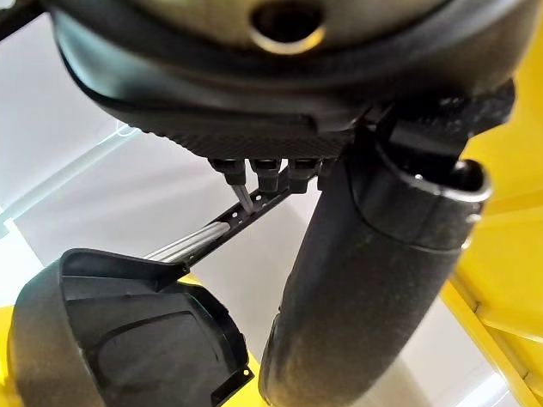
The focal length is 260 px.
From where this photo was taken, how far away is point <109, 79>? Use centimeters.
About 5.7 centimeters

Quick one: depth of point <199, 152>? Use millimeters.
About 84 millimeters

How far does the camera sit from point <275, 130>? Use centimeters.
About 6.4 centimeters

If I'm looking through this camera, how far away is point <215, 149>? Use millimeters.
About 82 millimeters

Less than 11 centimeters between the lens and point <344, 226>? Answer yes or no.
Yes

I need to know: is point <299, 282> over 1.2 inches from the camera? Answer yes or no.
Yes

